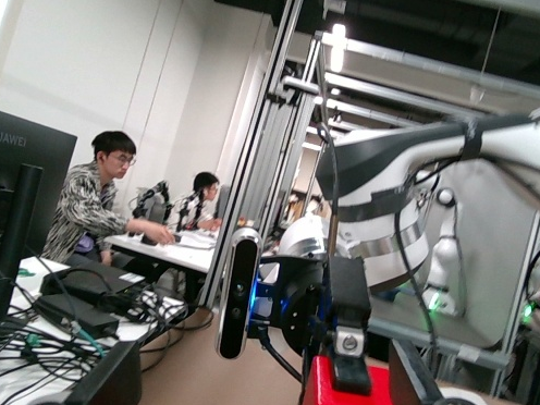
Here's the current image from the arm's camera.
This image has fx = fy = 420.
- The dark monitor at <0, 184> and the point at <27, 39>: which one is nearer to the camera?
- the dark monitor at <0, 184>
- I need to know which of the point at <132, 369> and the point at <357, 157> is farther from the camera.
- Looks like the point at <357, 157>.
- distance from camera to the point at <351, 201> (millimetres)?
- Somewhere near 499 mm.
